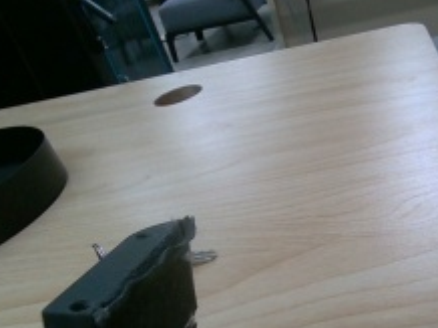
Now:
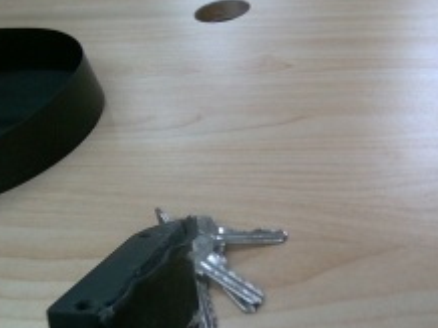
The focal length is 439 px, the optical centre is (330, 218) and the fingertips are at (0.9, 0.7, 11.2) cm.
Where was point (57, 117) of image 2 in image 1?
[22, 188]
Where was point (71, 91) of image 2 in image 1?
[34, 165]
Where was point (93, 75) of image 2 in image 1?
[55, 154]
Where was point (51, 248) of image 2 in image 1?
[3, 301]
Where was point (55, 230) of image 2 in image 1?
[9, 286]
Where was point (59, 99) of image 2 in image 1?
[23, 172]
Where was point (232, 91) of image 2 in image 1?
[181, 152]
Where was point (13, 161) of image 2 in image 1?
out of view
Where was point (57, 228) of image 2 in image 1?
[11, 284]
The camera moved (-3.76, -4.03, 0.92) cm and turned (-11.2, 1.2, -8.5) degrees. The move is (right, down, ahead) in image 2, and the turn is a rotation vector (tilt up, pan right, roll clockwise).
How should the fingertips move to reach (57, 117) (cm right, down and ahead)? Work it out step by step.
In image 1: (22, 188)
Lens distortion: small
With the camera's turn undone = (22, 188) rotated by (11.2, -1.2, 8.5) degrees = (9, 49)
Shift in y = 49 - 117 = -68 px
Pixels from centre = 49 - 218 = -169 px
Depth = (focal length × move down - pixels from centre × move ahead) / shift = (439 × (-4.03) - (-169) × 0.92) / (-68) = (-1769.17 - (-155.48)) / (-68) = -1613.69 / (-68) = 23.7 cm
Right of the camera ≈ -14.9 cm
Down from the camera ≈ -5.5 cm
From the fingertips = (right, down, depth) - fingertips = (-14.9, -5.5, 23.7) - (0.9, 0.7, 11.2) = (-15.8, -6.2, 12.5) cm
Between the fingers? no
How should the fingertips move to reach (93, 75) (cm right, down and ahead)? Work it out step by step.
In image 1: (55, 154)
Lens distortion: small
With the camera's turn undone = (55, 154) rotated by (11.2, -1.2, 8.5) degrees = (45, 17)
Shift in y = 17 - 75 = -58 px
Pixels from centre = 17 - 218 = -201 px
Depth = (focal length × move down - pixels from centre × move ahead) / shift = (439 × (-4.03) - (-201) × 0.92) / (-58) = (-1769.17 - (-184.92)) / (-58) = -1584.25 / (-58) = 27.3 cm
Right of the camera ≈ -15.0 cm
Down from the camera ≈ -9.0 cm
From the fingertips = (right, down, depth) - fingertips = (-15.0, -9.0, 27.3) - (0.9, 0.7, 11.2) = (-15.9, -9.7, 16.1) cm
Between the fingers? no
